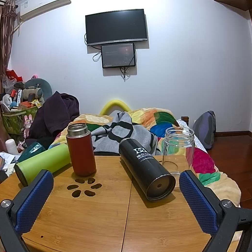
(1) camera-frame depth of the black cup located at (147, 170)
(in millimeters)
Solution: 276 millimeters
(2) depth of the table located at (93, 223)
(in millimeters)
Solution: 223 millimeters
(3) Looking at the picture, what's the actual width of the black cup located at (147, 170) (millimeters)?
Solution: 61 millimeters
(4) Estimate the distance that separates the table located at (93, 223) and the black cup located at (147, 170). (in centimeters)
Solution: 14.1 centimeters
